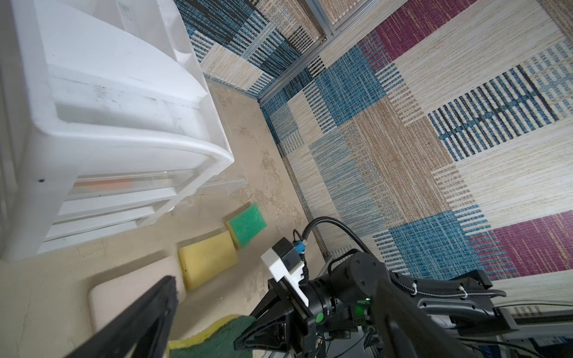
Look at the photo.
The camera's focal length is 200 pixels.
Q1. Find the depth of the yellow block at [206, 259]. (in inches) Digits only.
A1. 15.4

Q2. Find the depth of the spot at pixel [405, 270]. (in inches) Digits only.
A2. 28.2

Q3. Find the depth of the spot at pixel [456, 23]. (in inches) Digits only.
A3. 22.9

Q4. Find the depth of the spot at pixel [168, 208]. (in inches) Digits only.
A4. 12.3

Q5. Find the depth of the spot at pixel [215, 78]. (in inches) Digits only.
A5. 28.1

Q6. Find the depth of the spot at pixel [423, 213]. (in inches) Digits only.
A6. 26.4

